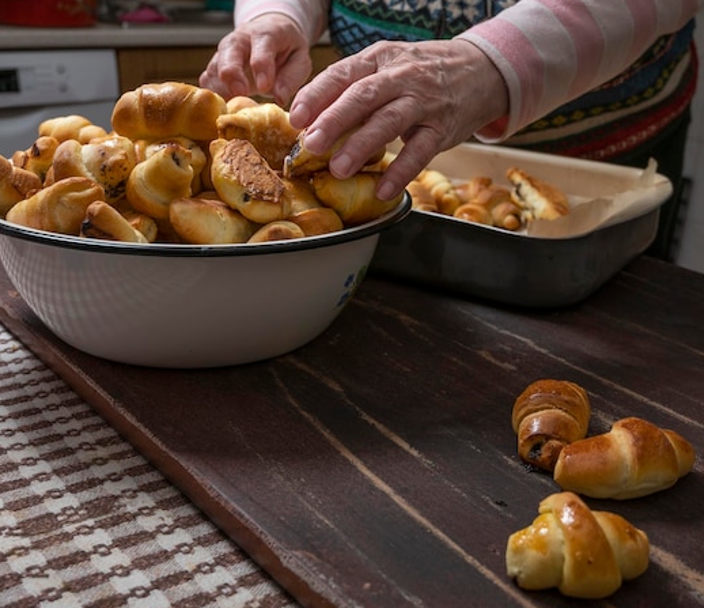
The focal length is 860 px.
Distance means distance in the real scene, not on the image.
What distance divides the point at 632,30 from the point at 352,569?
2.16ft

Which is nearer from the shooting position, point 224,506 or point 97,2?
point 224,506

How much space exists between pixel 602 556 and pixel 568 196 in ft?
2.16

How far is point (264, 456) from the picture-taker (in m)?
0.59

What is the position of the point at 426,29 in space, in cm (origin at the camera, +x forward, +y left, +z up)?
(116, -10, 37)

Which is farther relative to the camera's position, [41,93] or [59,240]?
[41,93]

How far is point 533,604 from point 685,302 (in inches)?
20.9

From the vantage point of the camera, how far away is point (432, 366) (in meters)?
0.73

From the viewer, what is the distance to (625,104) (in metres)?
1.20

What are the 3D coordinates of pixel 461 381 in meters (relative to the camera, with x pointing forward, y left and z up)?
(0.71, -0.09, -0.06)

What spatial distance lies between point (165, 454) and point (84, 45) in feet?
5.66

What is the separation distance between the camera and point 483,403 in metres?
0.68

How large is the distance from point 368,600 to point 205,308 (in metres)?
0.28

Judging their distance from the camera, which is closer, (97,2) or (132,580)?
(132,580)

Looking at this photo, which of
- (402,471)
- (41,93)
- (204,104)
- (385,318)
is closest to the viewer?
(402,471)

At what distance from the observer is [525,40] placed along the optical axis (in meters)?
0.81

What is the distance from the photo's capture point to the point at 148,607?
1.52 feet

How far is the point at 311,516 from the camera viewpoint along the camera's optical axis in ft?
1.72

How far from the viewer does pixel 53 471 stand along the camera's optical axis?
584 mm

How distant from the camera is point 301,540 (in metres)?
0.50

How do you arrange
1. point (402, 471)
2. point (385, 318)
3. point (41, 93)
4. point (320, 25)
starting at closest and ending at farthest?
1. point (402, 471)
2. point (385, 318)
3. point (320, 25)
4. point (41, 93)

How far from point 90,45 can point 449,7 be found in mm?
1227

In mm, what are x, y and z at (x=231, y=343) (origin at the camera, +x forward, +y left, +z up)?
(689, 97, -32)
